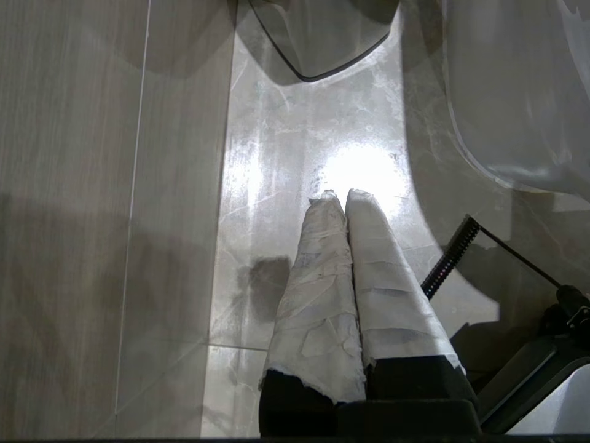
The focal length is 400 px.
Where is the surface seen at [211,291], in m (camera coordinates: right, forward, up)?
(-0.129, 0.625, -0.108)

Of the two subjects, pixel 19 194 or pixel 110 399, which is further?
pixel 110 399

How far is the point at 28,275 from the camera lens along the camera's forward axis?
0.807ft

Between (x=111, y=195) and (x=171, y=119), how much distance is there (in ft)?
0.442

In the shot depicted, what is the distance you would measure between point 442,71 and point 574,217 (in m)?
0.301

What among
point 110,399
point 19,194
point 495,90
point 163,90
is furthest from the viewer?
point 495,90

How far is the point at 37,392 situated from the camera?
0.261m

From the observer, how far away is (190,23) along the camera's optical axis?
17.88 inches

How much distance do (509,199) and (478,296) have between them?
15.6cm

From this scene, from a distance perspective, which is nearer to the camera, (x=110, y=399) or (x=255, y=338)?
(x=110, y=399)

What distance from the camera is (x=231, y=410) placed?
24.74 inches

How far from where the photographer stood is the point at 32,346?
0.254 metres

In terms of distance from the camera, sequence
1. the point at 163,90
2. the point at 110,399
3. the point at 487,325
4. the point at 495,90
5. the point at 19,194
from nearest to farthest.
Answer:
the point at 19,194, the point at 110,399, the point at 163,90, the point at 495,90, the point at 487,325

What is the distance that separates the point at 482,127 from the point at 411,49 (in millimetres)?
169

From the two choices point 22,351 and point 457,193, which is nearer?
point 22,351

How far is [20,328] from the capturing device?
0.242 meters

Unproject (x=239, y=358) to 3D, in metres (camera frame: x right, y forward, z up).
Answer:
(-0.087, 0.628, -0.215)

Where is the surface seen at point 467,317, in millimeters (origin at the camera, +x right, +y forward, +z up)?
(265, 605, -148)

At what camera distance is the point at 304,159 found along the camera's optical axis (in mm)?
625

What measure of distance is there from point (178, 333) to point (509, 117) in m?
0.488

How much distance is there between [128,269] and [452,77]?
524 mm

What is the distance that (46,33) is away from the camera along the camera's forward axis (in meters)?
0.245

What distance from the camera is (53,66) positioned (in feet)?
0.832
